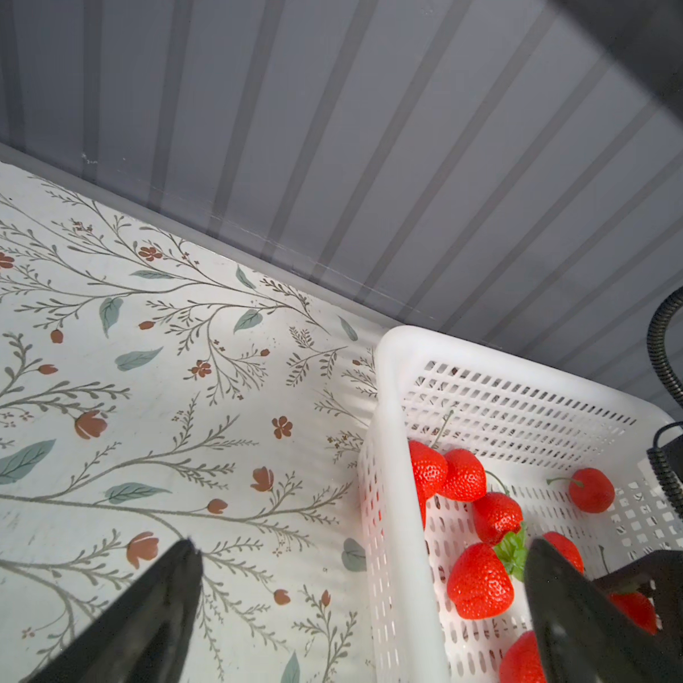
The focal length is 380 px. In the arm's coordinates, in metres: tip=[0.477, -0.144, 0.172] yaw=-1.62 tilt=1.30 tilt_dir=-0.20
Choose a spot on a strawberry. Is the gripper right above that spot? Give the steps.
Strawberry: pixel (479, 584)
Where the gripper would land: (215, 657)
Error right in the image: about 0.148 m
Error up in the image: about 0.039 m
Image right, in the arm's axes = (cos(yaw), sin(yaw)) = (cos(-1.62), sin(-1.62)) = (-0.049, -0.999)
Image up, in the arm's axes = (-sin(yaw), cos(yaw)) = (0.999, -0.049)
Move = error right * image right + error up * image up = 0.148 * (-0.049, -0.999) + 0.039 * (0.999, -0.049) = (0.032, -0.150) m
Goal = tip + move = (0.477, -0.144) + (0.032, -0.150) = (0.509, -0.294) m
Length of the move = sqrt(0.032^2 + (-0.150)^2) = 0.153 m
Lined up (within 0.02 m)? 0.153 >= 0.02, so no
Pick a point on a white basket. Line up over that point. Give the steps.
White basket: pixel (543, 423)
Where the gripper would land: (215, 657)
Error right in the image: about 0.224 m
Error up in the image: about 0.156 m
Image right, in the arm's axes = (cos(yaw), sin(yaw)) = (cos(-1.62), sin(-1.62)) = (-0.049, -0.999)
Image up, in the arm's axes = (-sin(yaw), cos(yaw)) = (0.999, -0.049)
Move = error right * image right + error up * image up = 0.224 * (-0.049, -0.999) + 0.156 * (0.999, -0.049) = (0.145, -0.231) m
Goal = tip + move = (0.477, -0.144) + (0.145, -0.231) = (0.622, -0.375) m
Length of the move = sqrt(0.145^2 + (-0.231)^2) = 0.273 m
Lined up before the move (within 0.02 m)? 0.273 >= 0.02, so no
